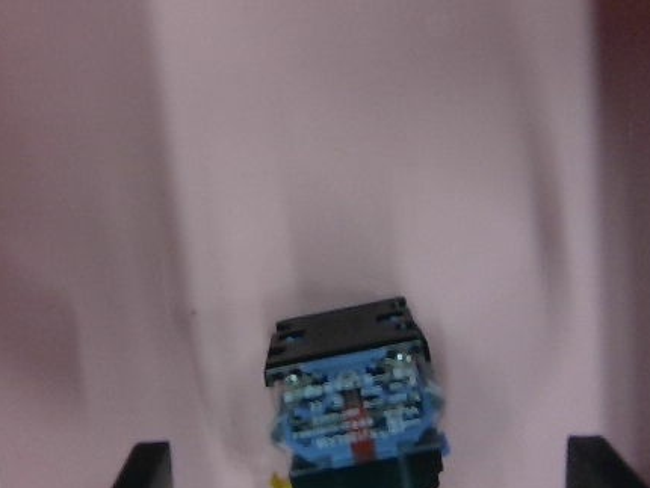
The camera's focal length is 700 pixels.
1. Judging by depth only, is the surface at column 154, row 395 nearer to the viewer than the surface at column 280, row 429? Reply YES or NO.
NO.
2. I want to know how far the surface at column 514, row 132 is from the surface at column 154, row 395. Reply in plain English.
Measured in 3D, the distance from the surface at column 514, row 132 to the surface at column 154, row 395 is 4.3 in.
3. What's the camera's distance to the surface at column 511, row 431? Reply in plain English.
The camera depth at the surface at column 511, row 431 is 7.1 in.
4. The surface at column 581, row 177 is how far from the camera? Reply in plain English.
Seen from the camera, the surface at column 581, row 177 lies at a depth of 6.5 in.
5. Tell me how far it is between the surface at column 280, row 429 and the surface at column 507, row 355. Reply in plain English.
The distance from the surface at column 280, row 429 to the surface at column 507, row 355 is 2.4 in.
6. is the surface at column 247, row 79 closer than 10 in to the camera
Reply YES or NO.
YES.
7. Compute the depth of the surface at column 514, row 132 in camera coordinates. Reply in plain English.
The range from the camera to the surface at column 514, row 132 is 6.4 in.
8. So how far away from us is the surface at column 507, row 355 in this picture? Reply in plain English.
The distance from the camera to the surface at column 507, row 355 is 6.9 in.
